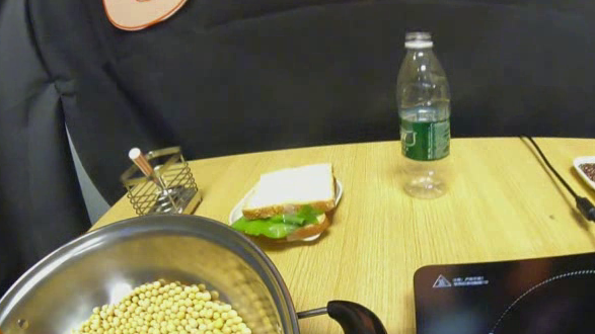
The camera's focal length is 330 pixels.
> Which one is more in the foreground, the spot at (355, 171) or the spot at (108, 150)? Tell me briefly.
The spot at (355, 171), I think.
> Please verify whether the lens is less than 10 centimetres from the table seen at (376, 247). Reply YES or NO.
NO.
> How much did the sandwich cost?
Can't tell from the photo.
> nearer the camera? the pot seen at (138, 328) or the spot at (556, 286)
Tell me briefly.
The spot at (556, 286).
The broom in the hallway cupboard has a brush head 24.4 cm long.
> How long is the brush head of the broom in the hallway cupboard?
The broom's brush head is 24.4 cm long.
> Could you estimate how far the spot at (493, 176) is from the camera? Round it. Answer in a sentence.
The spot at (493, 176) sits about 38 centimetres away.
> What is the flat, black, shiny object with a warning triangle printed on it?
It looks like an electric cooktop.
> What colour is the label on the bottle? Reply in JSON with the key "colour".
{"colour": "green"}
